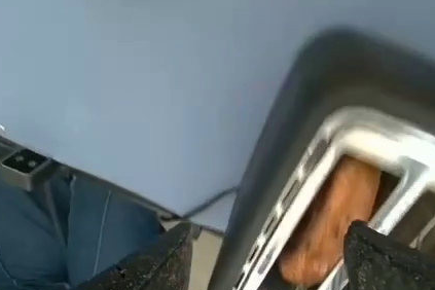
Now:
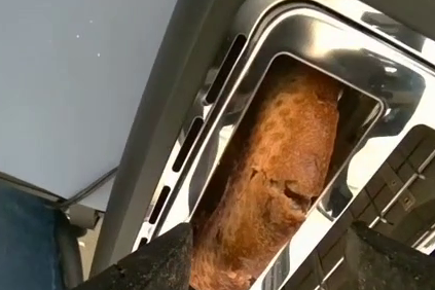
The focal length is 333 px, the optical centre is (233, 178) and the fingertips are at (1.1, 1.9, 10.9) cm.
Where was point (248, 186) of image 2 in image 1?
[327, 215]
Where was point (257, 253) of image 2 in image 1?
[328, 258]
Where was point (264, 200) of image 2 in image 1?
[335, 224]
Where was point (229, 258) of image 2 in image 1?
[314, 257]
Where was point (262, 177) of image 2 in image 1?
[335, 211]
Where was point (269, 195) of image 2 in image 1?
[338, 222]
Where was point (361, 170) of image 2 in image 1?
[391, 218]
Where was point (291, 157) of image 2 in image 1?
[351, 203]
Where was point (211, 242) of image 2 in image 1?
[303, 247]
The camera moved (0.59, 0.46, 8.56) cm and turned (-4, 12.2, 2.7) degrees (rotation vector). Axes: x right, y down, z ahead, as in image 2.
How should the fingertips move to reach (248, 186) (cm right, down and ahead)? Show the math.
Match in image 1: (327, 215)
Lens distortion: small
Corrected for the turn = (327, 215) rotated by (4, -12.2, -2.7) degrees = (254, 188)
Disparity in x = 254 − 248 = 6 px, too small to triangulate
Depth by eye ≈ 10.6 cm
Right of the camera = (x − centre x) × depth ÷ focal length = (248 − 233) × 10.6 ÷ 333 = 0.5 cm
Down from the camera = (y − centre y) × depth ÷ focal length = (186 − 178) × 10.6 ÷ 333 = 0.3 cm
Offset = (right, down, depth) − fingertips = (0.5, 0.3, 10.6) − (1.1, 1.9, 10.9) = (-0.6, -1.6, -0.3) cm
Between the fingers? maybe
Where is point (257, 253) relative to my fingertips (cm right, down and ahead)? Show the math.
Match in image 1: (328, 258)
Lens distortion: small
Corrected for the turn = (328, 258) rotated by (4, -12.2, -2.7) degrees = (257, 229)
Disparity in y = 229 − 253 = -24 px
Pixels from centre = 229 − 178 = 51 px
Depth = (focal length × move down − pixels from centre × move ahead) ÷ disparity = (333 × 0.46 − 51 × 8.56) ÷ (-24) = (153.18 − 436.56) ÷ (-24) = -283.38 ÷ (-24) = 11.8 cm
Right of the camera = (x − centre x) × depth ÷ focal length = (257 − 233) × 11.8 ÷ 333 = 0.9 cm
Down from the camera = (y − centre y) × depth ÷ focal length = (253 − 178) × 11.8 ÷ 333 = 2.7 cm
Offset = (right, down, depth) − fingertips = (0.9, 2.7, 11.8) − (1.1, 1.9, 10.9) = (-0.2, 0.8, 0.9) cm
Between the fingers? maybe
